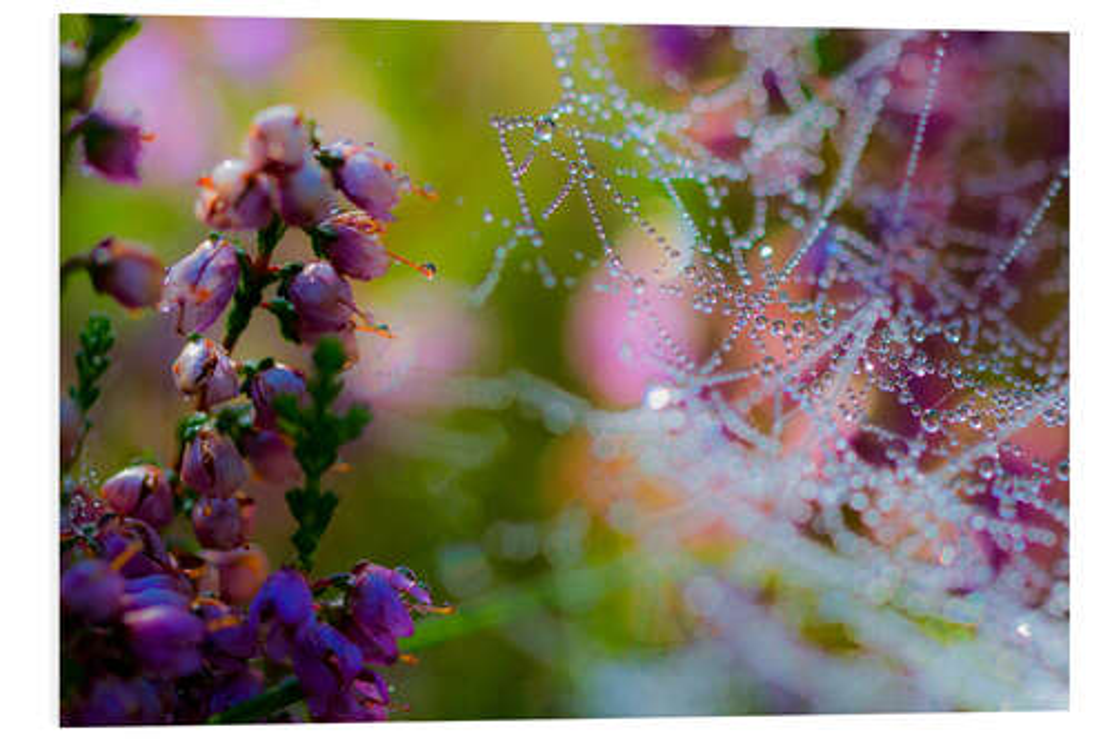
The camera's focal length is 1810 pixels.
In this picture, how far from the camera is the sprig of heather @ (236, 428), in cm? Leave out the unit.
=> 7.2
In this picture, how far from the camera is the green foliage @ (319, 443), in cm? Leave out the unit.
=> 7.2
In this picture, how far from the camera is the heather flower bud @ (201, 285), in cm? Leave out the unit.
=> 7.4
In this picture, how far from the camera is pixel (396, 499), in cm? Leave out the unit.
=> 10.5
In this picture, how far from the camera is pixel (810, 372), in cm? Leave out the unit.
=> 10.7
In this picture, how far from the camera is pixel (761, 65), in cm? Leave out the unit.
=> 10.6
